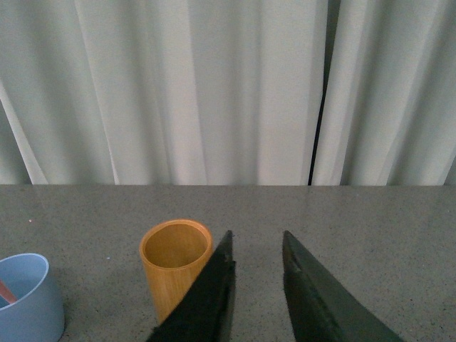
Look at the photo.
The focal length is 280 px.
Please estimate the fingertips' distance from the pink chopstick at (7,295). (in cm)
30.6 centimeters

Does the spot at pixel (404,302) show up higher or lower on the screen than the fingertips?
lower

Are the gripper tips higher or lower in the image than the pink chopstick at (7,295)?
higher

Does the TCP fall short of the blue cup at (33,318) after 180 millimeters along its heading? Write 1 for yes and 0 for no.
0

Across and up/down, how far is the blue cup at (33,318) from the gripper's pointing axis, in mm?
207 millimeters to the left; 201 millimeters down

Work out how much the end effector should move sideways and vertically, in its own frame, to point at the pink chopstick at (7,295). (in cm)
22.8 centimeters to the left; 17.5 centimeters down

